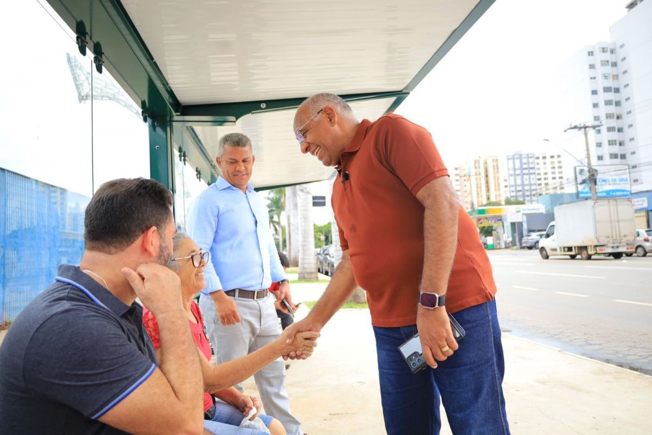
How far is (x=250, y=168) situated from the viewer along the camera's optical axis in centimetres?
388

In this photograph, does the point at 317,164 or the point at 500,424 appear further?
the point at 317,164

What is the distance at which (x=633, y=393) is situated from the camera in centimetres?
448

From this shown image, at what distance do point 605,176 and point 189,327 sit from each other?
60.8m

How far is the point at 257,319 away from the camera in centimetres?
358

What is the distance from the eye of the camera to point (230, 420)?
8.22ft

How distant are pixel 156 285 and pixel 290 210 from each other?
22.6m

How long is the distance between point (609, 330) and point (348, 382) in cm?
510

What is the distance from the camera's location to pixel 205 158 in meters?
7.34

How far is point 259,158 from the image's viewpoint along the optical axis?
26.5ft

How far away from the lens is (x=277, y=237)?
65.6m

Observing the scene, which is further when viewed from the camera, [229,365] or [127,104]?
[127,104]

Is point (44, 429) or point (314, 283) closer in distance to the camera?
point (44, 429)

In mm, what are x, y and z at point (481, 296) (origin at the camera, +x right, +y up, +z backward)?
(633, -323, -1987)

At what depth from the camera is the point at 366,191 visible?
214 cm

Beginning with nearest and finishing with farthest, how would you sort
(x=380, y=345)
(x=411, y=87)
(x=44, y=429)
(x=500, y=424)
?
(x=44, y=429) < (x=500, y=424) < (x=380, y=345) < (x=411, y=87)

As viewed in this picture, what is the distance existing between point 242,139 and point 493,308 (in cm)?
241

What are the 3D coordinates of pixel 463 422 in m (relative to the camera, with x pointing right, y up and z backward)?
(0.56, -0.83, -1.97)

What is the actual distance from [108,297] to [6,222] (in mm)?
1018

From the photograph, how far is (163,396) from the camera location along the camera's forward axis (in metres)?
1.30

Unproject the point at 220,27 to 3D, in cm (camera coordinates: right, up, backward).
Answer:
(-73, 131, -336)

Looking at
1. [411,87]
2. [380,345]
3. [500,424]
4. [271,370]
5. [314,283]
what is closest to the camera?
[500,424]

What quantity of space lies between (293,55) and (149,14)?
1.27 meters
